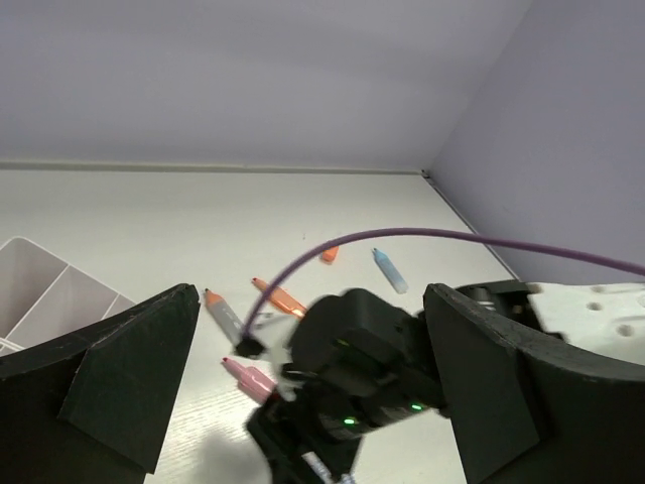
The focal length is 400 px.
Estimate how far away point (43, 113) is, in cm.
60.9
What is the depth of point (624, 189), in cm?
73.1
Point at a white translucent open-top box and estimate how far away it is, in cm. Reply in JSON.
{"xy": [50, 299], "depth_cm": 36.9}
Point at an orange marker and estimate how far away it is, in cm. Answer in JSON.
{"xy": [280, 299], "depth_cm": 58.4}
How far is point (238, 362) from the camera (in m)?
0.501
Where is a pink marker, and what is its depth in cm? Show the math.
Position in the image: (254, 382)
Edge pixels: (238, 386), (254, 367)
Apparent span = sqrt((254 - 238)^2 + (386 - 367)^2) = 25 px
Physical span: about 2.9 cm
Distance from the camera = focal length * physical span / apparent span = 400 * 2.9 / 25 = 46.4 cm
